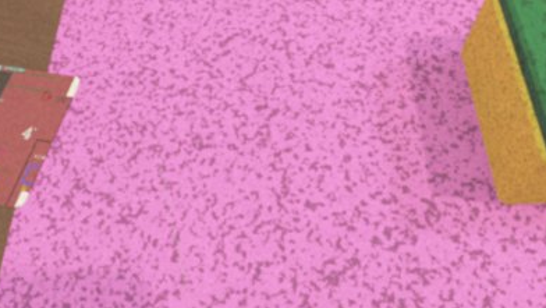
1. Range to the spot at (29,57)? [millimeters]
Approximately 180 millimeters
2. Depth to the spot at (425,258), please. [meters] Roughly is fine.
Approximately 0.13 meters
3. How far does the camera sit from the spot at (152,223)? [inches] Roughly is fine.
Approximately 6 inches
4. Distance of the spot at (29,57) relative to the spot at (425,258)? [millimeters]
Approximately 166 millimeters
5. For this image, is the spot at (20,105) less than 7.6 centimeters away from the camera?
No
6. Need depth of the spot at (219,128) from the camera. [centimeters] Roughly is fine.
Approximately 16 centimeters
